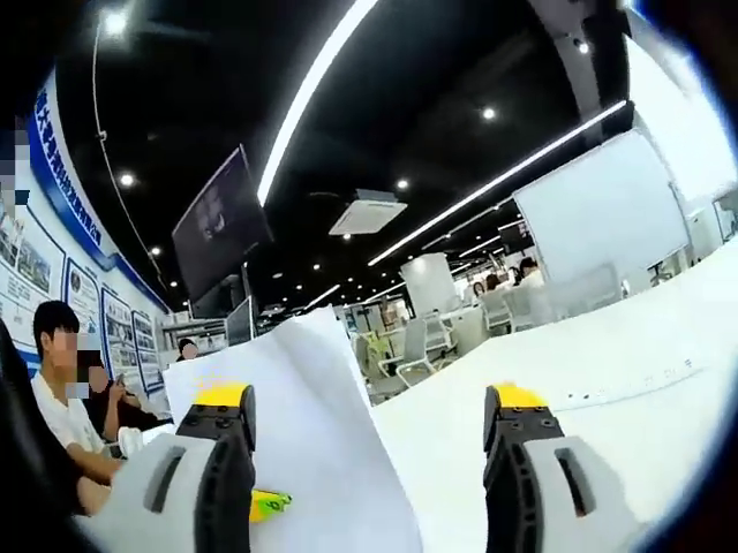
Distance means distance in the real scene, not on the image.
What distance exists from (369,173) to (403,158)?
1.599 ft

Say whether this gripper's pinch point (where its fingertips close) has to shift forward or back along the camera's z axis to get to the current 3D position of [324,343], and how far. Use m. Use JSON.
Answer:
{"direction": "forward", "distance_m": 0.067}

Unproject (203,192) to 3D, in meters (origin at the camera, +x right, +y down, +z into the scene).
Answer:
(-0.606, -0.318, 0.695)

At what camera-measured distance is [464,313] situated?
3.383m

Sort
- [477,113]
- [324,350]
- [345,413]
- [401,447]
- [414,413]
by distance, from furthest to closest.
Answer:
1. [477,113]
2. [414,413]
3. [401,447]
4. [324,350]
5. [345,413]

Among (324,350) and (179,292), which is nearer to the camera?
(324,350)

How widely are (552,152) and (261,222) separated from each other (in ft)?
15.368

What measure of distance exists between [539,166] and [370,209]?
3.287 m

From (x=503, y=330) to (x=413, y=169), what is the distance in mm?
2661

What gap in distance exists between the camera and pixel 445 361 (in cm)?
331.3

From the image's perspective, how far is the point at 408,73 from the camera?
64.54 inches

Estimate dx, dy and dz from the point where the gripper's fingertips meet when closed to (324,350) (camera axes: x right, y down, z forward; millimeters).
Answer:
(-48, 3, 65)

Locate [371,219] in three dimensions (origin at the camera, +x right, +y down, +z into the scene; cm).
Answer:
(3.4, -92.3, 364.3)

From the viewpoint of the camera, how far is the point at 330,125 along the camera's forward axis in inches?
82.72

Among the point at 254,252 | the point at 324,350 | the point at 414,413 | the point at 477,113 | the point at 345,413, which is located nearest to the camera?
the point at 345,413

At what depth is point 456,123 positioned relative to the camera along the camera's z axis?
237.3cm

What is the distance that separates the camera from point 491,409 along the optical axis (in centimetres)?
7.7

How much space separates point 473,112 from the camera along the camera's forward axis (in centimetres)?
219.3

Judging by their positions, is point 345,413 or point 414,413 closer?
point 345,413

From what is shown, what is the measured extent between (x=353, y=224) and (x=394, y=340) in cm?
222.1

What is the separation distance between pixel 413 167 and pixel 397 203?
58.5 cm

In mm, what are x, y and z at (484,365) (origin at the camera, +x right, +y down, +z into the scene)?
(352, 263, 652)

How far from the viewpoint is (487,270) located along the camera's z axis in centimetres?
456.1

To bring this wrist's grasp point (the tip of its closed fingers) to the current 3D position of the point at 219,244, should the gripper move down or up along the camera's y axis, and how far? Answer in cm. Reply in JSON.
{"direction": "up", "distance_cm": 17.4}

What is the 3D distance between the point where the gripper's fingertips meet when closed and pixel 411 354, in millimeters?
2444

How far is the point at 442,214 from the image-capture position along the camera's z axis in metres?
4.337

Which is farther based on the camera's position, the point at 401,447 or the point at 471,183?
the point at 471,183
